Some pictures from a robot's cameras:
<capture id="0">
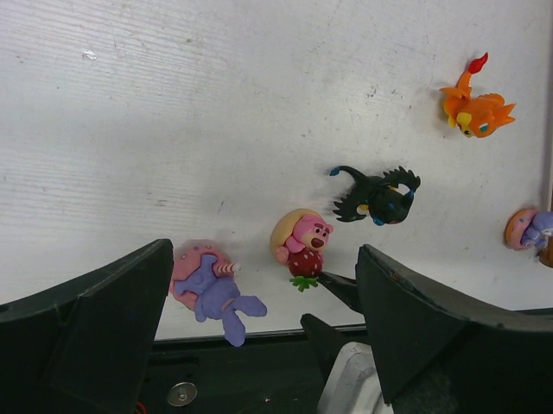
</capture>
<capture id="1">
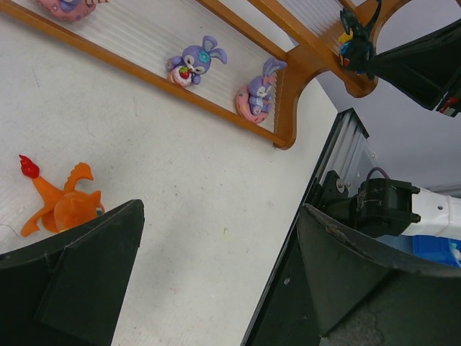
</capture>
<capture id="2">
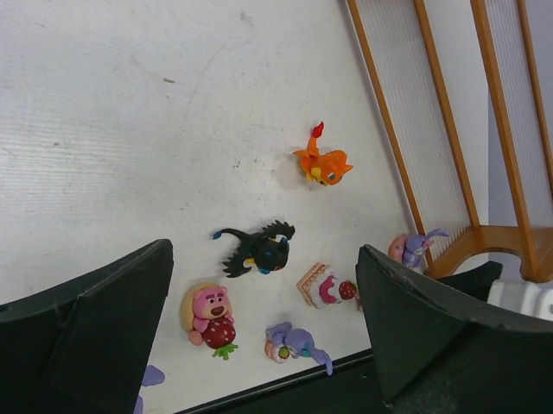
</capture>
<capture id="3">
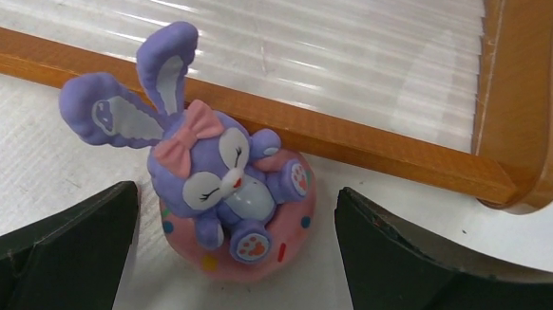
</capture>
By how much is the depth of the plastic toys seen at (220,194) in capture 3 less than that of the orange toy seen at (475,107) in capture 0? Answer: 8.3 inches.
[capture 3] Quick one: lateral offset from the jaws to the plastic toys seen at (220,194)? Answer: 0.1 inches to the left.
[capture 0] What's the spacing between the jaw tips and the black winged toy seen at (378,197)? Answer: ~7.9 inches.
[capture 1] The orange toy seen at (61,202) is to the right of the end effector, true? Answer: No.
